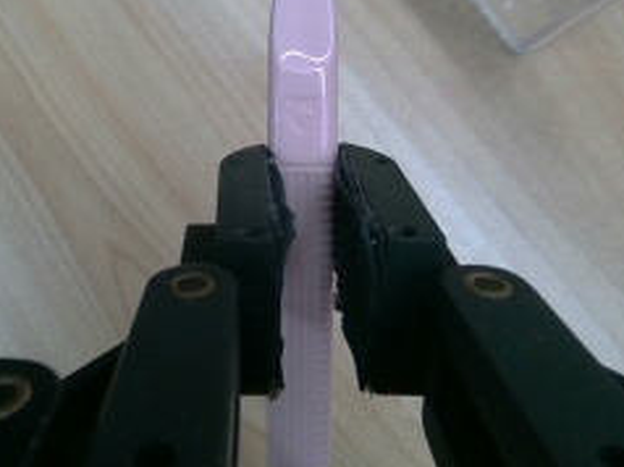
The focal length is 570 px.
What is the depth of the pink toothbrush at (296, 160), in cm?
9.3
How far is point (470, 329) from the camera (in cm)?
6.3
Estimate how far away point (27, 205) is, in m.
0.212
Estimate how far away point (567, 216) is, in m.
0.202
